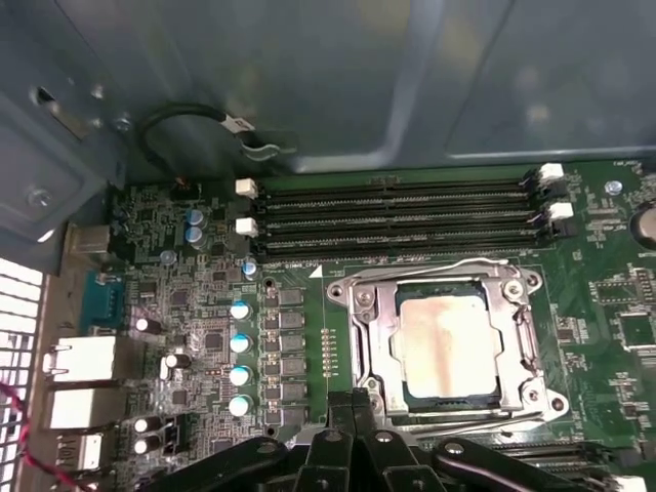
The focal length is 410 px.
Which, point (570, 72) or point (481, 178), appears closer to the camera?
point (570, 72)

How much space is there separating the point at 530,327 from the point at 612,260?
2.30 inches

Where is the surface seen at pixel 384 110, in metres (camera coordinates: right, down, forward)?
(0.025, -0.059, 0.171)

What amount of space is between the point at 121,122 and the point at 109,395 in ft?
0.362

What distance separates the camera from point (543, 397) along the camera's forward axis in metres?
0.173

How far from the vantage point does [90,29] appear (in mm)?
121

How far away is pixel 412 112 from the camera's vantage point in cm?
17.0

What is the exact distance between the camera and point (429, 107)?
167mm

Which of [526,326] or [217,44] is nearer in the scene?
[217,44]

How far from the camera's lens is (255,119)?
6.83 inches

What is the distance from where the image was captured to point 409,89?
157 mm

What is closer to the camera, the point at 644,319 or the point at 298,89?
the point at 298,89

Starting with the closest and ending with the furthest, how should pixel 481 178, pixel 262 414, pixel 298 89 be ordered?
pixel 298 89 < pixel 262 414 < pixel 481 178

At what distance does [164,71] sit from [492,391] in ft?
0.590

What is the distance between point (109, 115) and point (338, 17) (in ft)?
0.308

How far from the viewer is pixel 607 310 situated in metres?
0.190

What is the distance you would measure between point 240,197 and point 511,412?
155 millimetres

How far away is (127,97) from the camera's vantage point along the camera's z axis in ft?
0.494

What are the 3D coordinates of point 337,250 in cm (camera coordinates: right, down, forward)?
(0.6, 0.0, 19.9)

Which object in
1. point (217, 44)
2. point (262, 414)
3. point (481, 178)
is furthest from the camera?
point (481, 178)

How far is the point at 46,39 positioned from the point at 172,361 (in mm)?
125

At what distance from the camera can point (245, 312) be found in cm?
18.3

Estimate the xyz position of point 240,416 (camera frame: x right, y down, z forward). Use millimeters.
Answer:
(-38, 73, 178)
